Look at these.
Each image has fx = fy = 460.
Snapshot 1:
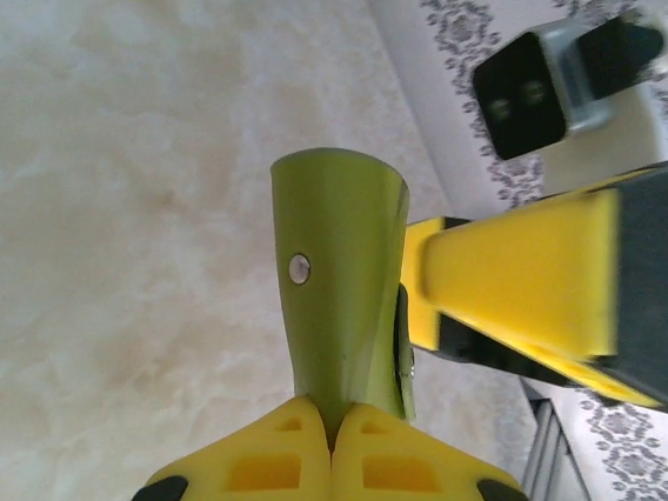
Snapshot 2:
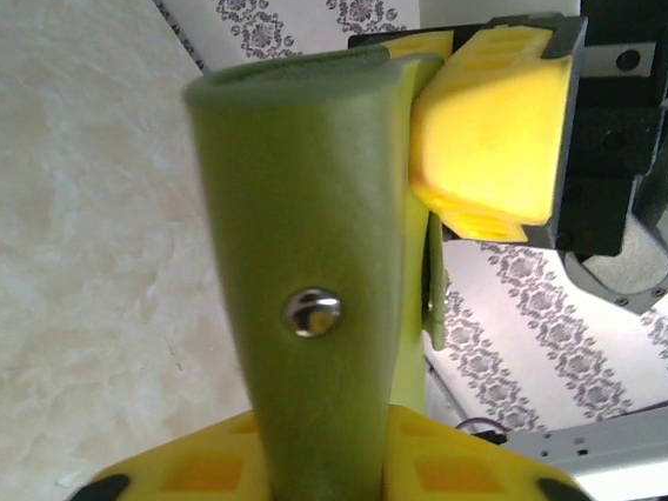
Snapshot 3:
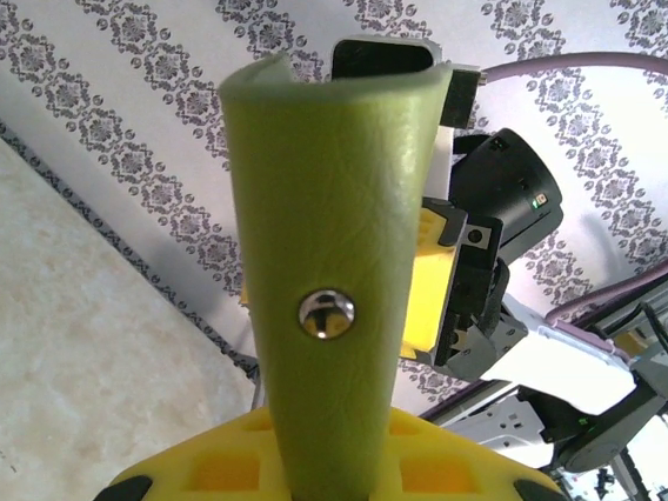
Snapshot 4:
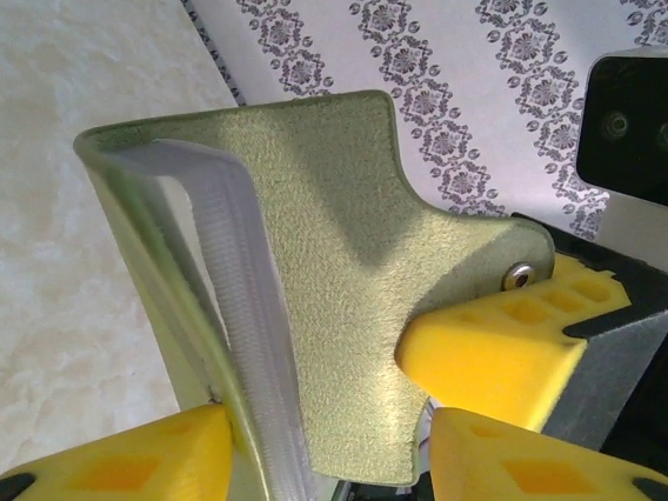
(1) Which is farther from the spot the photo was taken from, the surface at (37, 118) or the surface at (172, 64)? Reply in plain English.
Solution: It would be the surface at (172, 64).
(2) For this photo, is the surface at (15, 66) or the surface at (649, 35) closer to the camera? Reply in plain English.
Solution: That's the surface at (15, 66).
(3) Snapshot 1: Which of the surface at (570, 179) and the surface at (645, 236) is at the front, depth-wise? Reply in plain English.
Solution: The nearer one is the surface at (645, 236).
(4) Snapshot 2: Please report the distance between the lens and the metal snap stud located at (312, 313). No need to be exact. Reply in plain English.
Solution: Maybe 5 cm.
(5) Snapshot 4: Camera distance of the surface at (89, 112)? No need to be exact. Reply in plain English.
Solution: Maybe 39 cm.
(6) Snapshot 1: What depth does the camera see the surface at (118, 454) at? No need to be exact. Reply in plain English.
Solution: About 18 cm.
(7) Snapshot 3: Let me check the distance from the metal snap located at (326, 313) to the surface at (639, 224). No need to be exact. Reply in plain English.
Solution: Just about 82 cm.
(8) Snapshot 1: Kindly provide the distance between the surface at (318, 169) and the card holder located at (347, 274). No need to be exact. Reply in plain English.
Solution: About 2 cm, straight-line.
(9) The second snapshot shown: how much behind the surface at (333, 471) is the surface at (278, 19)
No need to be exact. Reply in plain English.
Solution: The surface at (278, 19) sits 58 cm further back.
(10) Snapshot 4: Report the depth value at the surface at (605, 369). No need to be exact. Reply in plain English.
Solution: That's 11 cm.
